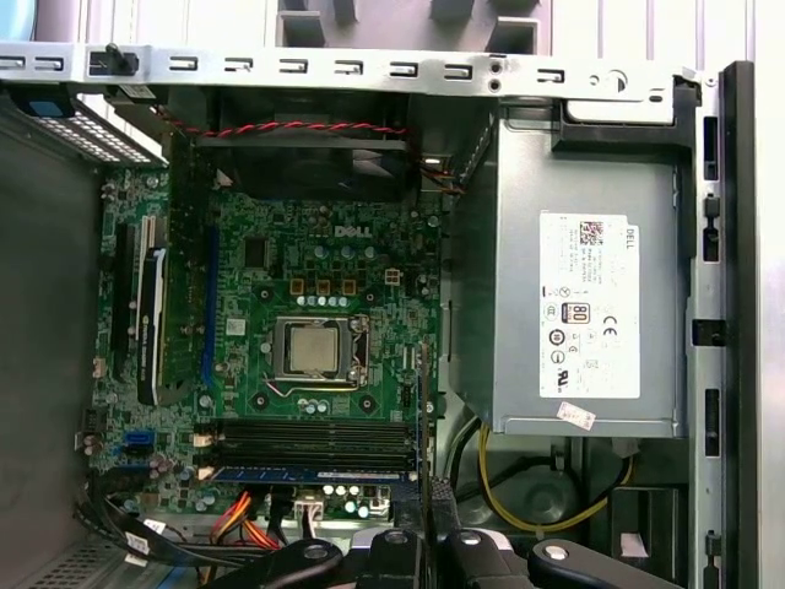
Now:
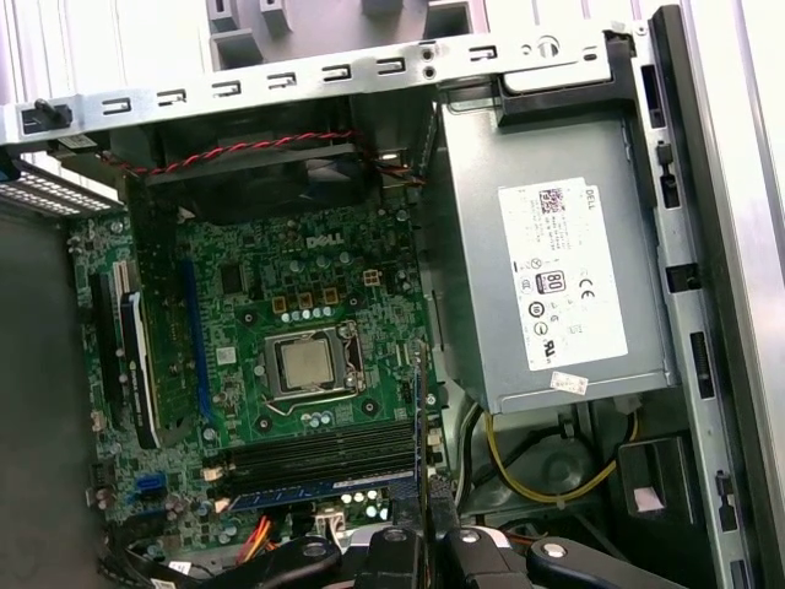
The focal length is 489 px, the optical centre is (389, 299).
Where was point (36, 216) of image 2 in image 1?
[77, 157]
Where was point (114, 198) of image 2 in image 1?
[157, 153]
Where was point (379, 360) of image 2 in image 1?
[385, 359]
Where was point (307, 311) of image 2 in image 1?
[323, 298]
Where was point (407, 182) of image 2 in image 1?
[446, 189]
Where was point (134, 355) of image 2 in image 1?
[149, 310]
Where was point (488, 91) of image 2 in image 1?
[548, 114]
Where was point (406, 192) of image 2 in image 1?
[442, 198]
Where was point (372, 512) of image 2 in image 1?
[350, 507]
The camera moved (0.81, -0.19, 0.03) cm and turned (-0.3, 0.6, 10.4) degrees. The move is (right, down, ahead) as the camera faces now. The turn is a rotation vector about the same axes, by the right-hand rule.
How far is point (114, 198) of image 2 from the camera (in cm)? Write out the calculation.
Same point in image 1: (157, 153)
Lens distortion: small
Corrected for the turn = (157, 153) rotated by (0.3, -0.6, -10.4) degrees = (127, 195)
Disparity in x = 127 - 114 = 13 px
Pixels from centre = 127 - 389 = -262 px
Depth = (focal length * move right - pixels from centre * move ahead) / disparity = (489 * 0.81 - (-262) * 0.03) / 13 = (396.09 - (-7.86)) / 13 = 403.95 / 13 = 31.1 cm
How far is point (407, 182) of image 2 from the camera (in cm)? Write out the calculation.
Same point in image 1: (446, 189)
Lens distortion: small
Corrected for the turn = (446, 189) rotated by (0.3, -0.6, -10.4) degrees = (420, 178)
Disparity in x = 420 - 407 = 13 px
Pixels from centre = 420 - 389 = 31 px
Depth = (focal length * move right - pixels from centre * move ahead) / disparity = (489 * 0.81 - 31 * 0.03) / 13 = (396.09 - 0.93) / 13 = 395.16 / 13 = 30.4 cm
